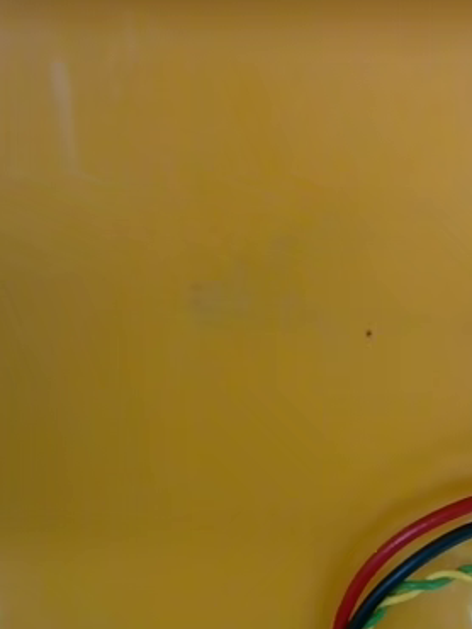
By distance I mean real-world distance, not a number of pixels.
point-to-point distance the point at column 9, row 624–the point at column 401, row 308 - 7 cm.
depth of the point at column 275, row 379 - 9 cm.
true distance the point at column 379, row 599 to the point at column 423, row 128 - 7 cm.
the point at column 41, row 126 z-depth - 8 cm.
camera depth of the point at column 9, row 624 - 10 cm.
sensor-to-point at column 379, row 599 distance - 9 cm.
camera-to-point at column 19, row 544 distance - 9 cm.
the point at column 401, row 308 depth from viewpoint - 9 cm.
